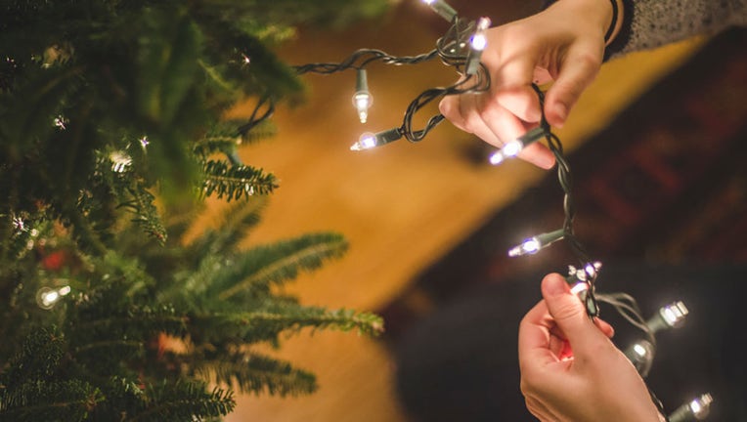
- Check: the glowing light bulb at (x=516, y=146) nearer than 40 cm to camera? (Y/N)
- N.
- Check: the green pine branch at (x=281, y=322) nearer than 100 cm to camera? (Y/N)
- Y.
- Check: the spot at (x=84, y=328) nearer than 40 cm to camera? (Y/N)
- N.
- Check: the spot at (x=641, y=13) nearer than 40 cm to camera? (Y/N)
- N.
- Check: the spot at (x=145, y=314) nearer than 30 cm to camera? (Y/N)
- N.
